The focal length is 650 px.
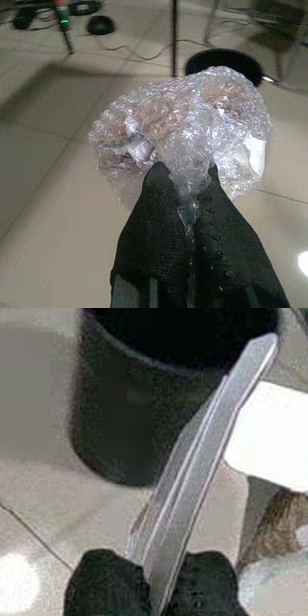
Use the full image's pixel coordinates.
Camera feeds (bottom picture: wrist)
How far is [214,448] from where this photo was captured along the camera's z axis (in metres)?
0.098

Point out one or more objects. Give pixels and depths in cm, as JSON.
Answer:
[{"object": "white card", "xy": [205, 458], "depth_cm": 9.7}]

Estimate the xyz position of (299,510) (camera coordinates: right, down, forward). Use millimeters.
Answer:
(30, 10, 138)

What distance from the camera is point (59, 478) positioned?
0.886 metres

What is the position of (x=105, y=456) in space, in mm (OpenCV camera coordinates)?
(-64, -7, 843)

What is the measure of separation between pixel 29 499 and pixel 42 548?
2.96 inches

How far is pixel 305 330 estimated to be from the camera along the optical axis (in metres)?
1.174

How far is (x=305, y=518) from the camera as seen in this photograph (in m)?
0.139

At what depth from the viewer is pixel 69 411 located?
95.0cm

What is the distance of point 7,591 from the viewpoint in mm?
776

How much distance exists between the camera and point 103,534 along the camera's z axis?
0.854 meters

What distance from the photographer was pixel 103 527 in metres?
0.858

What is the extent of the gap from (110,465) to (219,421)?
2.487 feet

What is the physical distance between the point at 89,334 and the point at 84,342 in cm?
1.9
